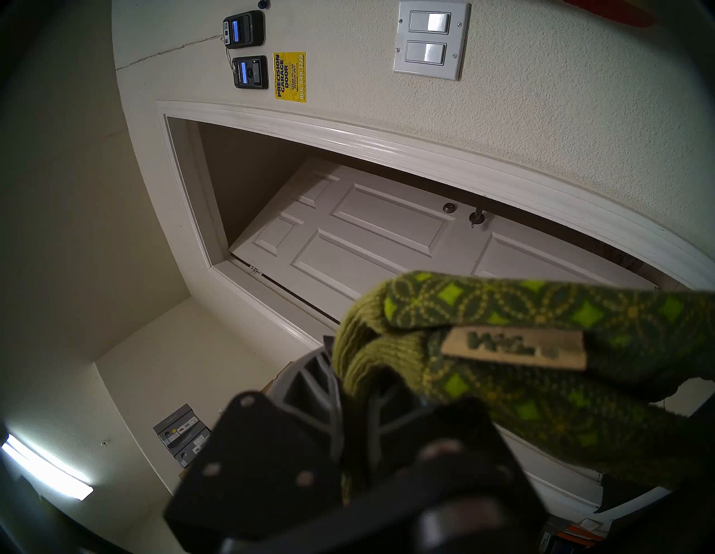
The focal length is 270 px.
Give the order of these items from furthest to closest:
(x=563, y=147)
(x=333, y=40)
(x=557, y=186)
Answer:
(x=333, y=40)
(x=557, y=186)
(x=563, y=147)

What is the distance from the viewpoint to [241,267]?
147.4 cm

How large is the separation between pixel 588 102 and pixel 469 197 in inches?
43.33

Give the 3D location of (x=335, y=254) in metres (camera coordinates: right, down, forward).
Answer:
(-0.097, -0.102, 1.330)

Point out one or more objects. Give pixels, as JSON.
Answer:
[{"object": "olive-green patterned gloves", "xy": [542, 348]}]

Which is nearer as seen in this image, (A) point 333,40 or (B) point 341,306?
(A) point 333,40

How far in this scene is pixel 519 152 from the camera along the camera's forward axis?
1.235ft

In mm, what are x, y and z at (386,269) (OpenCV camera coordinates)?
(142, -30, 1236)

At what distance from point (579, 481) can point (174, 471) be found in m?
1.824

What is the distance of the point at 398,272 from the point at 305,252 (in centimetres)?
48.5

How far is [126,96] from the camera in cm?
109.8

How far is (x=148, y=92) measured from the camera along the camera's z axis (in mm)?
942

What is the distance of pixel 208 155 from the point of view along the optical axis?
3.980ft

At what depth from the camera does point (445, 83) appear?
1.262ft

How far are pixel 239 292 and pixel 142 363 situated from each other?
1051mm

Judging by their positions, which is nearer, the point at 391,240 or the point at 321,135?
the point at 321,135

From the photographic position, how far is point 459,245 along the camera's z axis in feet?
4.003

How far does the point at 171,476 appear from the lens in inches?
46.51
